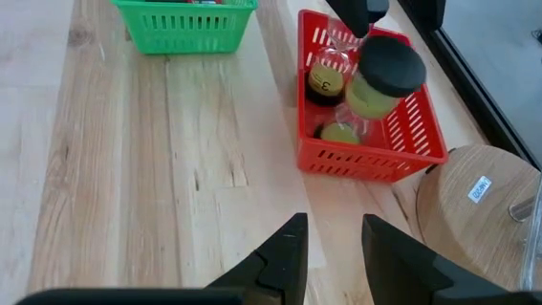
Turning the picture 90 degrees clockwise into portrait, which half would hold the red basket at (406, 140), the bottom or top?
bottom
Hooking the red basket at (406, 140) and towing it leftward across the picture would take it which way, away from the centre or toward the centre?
toward the centre
